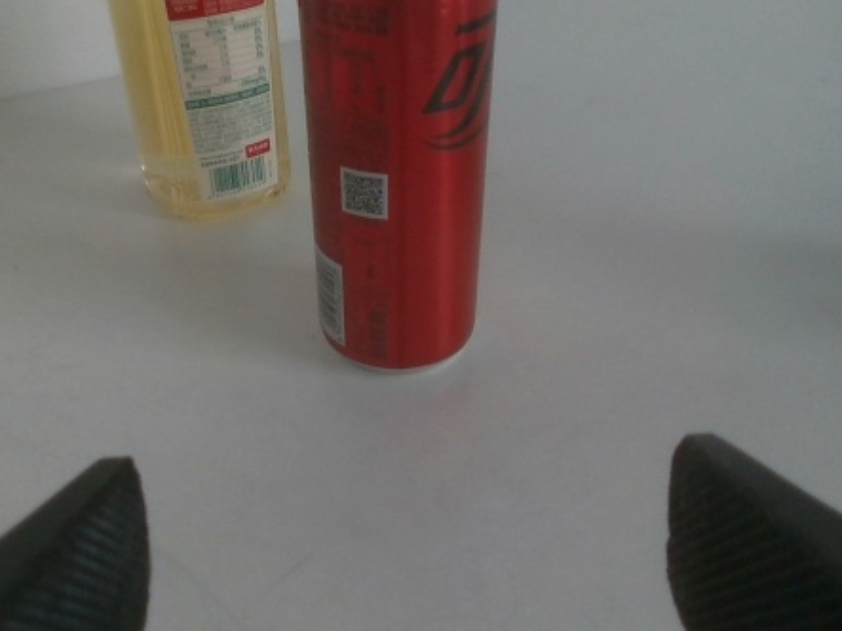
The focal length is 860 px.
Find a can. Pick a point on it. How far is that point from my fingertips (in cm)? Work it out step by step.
Where the fingertips would meet: at (419, 500), depth ≈ 11.9 cm
Can: at (398, 2), depth ≈ 21.5 cm
Forward = object depth - fingertip depth = 21.5 - 11.9 = 9.6 cm
Right of the fingertips ≈ -0.2 cm
Down from the fingertips ≈ -10.1 cm
Total distance = √(forward² + right² + down²) = √(9.6² + (-0.2)² + (-10.1)²) = 13.9 cm
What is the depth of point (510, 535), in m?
0.24
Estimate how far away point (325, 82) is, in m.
0.23
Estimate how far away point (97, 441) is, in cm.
27.3
